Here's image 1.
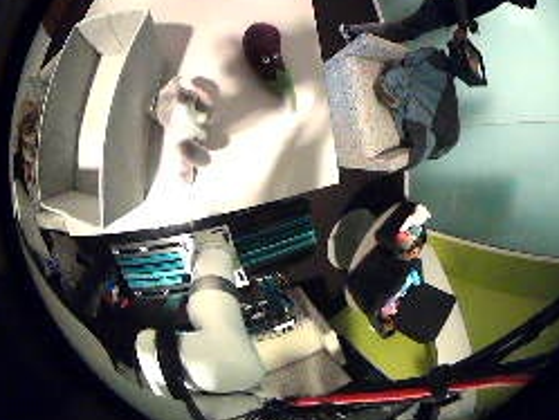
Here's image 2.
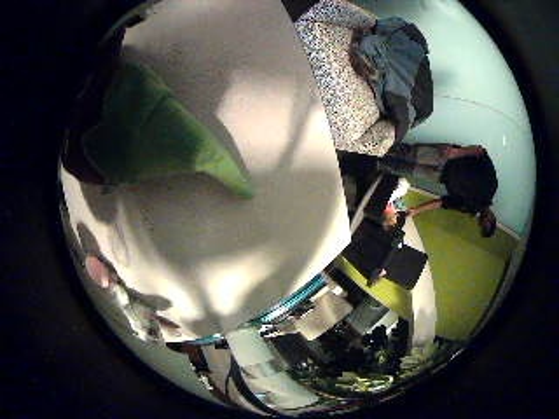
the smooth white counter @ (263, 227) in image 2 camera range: 11.7 centimetres
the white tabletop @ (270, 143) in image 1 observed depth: 37.3 centimetres
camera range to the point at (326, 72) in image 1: 87.5 centimetres
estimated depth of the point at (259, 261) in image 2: 12.5 centimetres
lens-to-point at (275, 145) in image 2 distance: 10.3 centimetres
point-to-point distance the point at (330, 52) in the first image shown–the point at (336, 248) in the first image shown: 182.8 centimetres
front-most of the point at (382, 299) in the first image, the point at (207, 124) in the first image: The point at (207, 124) in the first image
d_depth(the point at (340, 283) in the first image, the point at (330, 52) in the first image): 65.7 centimetres
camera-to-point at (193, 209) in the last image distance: 8.0 centimetres
